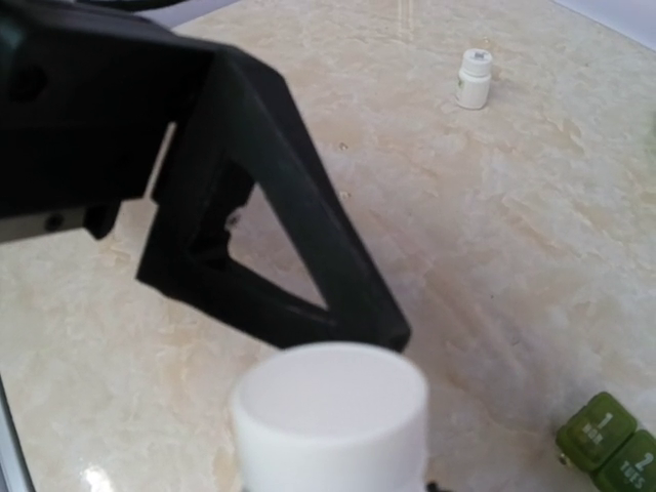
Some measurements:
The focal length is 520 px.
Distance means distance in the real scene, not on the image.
Kindly provide the distance between the point at [499, 326] and the point at [345, 317]. A rough figure will do.
242 millimeters.
Kindly provide the distance between the point at [343, 259] and the point at [344, 326]. A rough figure will do.
15 millimeters.
Kindly provide the distance between the point at [462, 170] and the point at [425, 49]. A rough figure will do.
193 millimeters.
Compared to the point at [345, 317], how much farther from the lens is the point at [425, 49]? A rough figure will do.
425 millimeters.
Which one is closer up, the point at [77, 476] or the point at [343, 259]?
The point at [343, 259].
